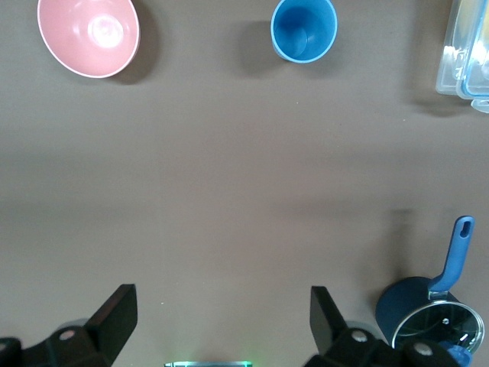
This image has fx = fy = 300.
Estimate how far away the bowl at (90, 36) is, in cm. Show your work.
True span ≈ 13.5 cm
Opposite edges: (43, 38), (139, 38)
Span in pixels = 139 - 43 = 96 px
Distance from the camera = focal length * true span / span in pixels = 300 * 13.5 / 96 = 42.2 cm
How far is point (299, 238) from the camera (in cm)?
57.3
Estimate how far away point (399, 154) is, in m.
0.529
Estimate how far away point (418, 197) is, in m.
0.555
